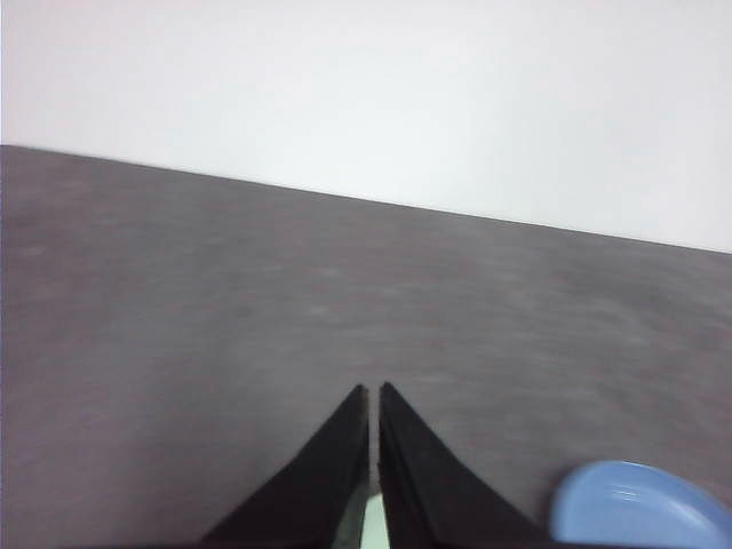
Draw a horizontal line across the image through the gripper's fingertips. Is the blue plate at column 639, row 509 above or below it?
Below
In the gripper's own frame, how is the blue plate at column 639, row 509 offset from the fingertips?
227 mm to the right / 276 mm down / 245 mm forward
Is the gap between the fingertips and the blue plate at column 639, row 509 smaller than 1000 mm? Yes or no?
Yes
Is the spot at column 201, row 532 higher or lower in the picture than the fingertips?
Lower
